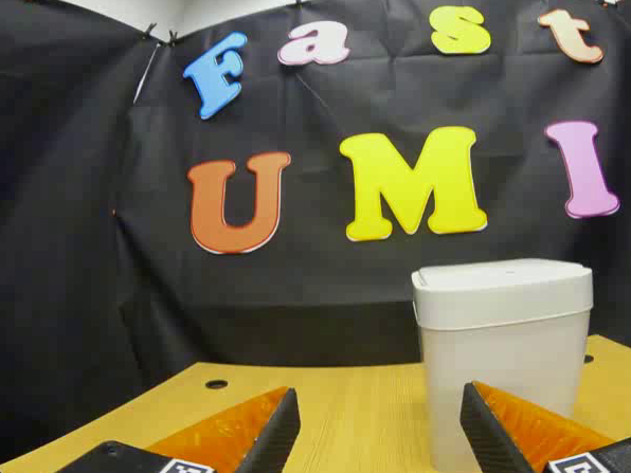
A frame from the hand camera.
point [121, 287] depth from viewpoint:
85.8 cm
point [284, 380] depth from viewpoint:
63.7 cm
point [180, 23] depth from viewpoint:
94.6 cm
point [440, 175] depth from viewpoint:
72.4 cm
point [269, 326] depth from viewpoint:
77.7 cm
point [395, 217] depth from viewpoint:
74.2 cm
